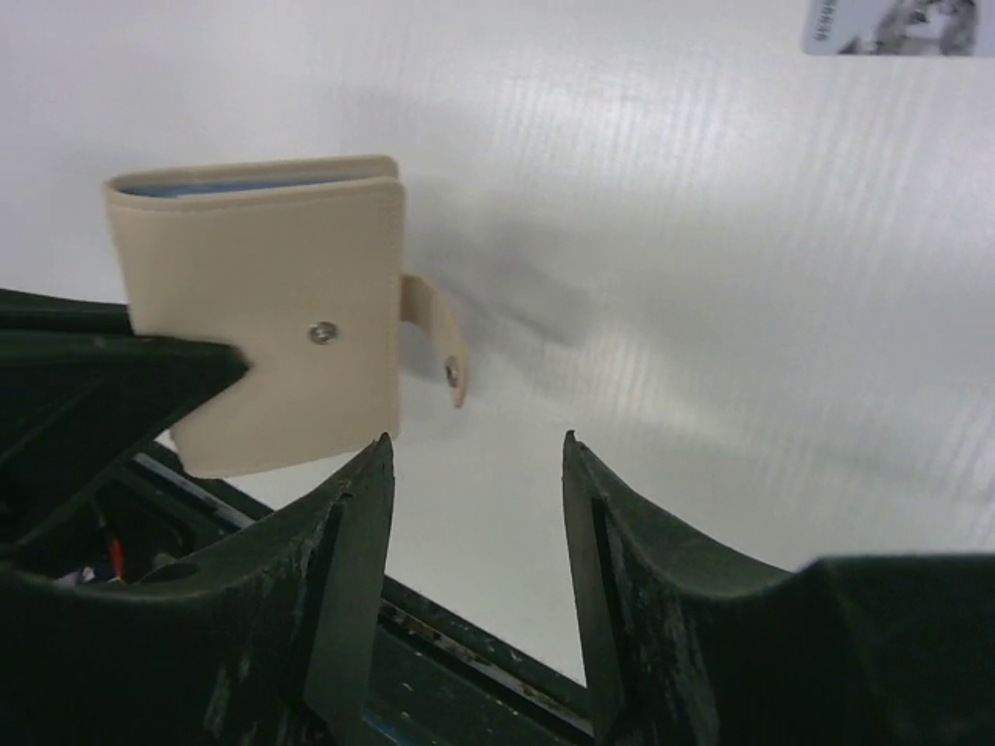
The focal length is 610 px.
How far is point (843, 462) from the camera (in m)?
0.195
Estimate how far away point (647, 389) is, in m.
0.221
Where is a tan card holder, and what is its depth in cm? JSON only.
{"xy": [271, 260], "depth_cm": 17.0}
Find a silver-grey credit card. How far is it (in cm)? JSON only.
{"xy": [844, 27], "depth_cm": 17.2}
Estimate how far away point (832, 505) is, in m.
0.199
